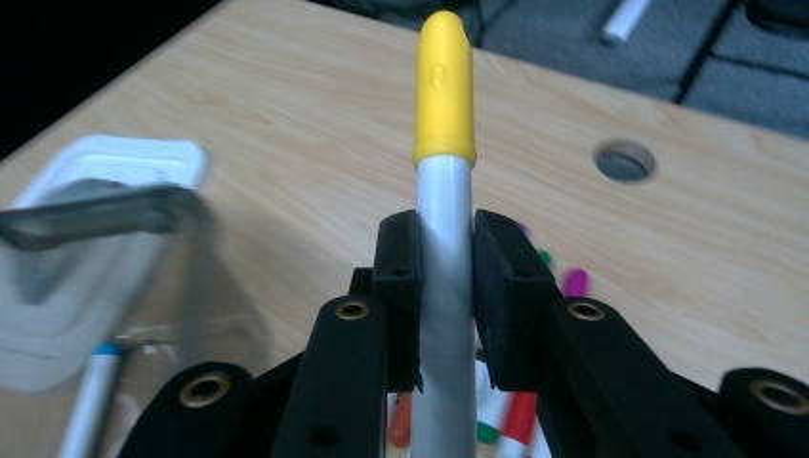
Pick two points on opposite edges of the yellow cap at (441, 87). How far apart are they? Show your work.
Actual size ~ 1.5 cm
Endpoints: (417, 87), (472, 89)
Size in the image = sqrt((472 - 417)**2 + (89 - 87)**2) = 55 px
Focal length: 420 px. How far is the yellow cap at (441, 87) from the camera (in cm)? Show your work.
Distance from the camera = focal length * actual size / size in the image = 420 * 1.5 / 55 = 11.5 cm
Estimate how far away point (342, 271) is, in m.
0.324
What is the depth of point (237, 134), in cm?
42.4
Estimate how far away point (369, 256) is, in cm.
32.9
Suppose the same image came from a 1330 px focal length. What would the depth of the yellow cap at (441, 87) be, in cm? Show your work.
Distance from the camera = focal length * actual size / size in the image = 1330 * 1.5 / 55 = 36.3 cm
